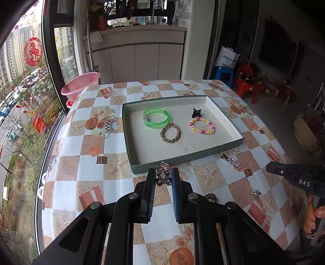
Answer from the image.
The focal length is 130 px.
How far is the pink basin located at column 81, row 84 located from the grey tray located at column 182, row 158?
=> ~122.8 cm
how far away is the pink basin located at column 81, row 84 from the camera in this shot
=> ~93.8 cm
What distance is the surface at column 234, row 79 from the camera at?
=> ~159.1 cm
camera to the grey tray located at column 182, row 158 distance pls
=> ~24.6 cm
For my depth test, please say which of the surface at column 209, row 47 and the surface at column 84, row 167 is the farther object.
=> The surface at column 209, row 47
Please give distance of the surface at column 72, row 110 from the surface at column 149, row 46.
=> ~122.7 cm
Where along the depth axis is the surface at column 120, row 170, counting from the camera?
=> ~24.8 cm
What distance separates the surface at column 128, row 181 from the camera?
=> ~23.1 cm
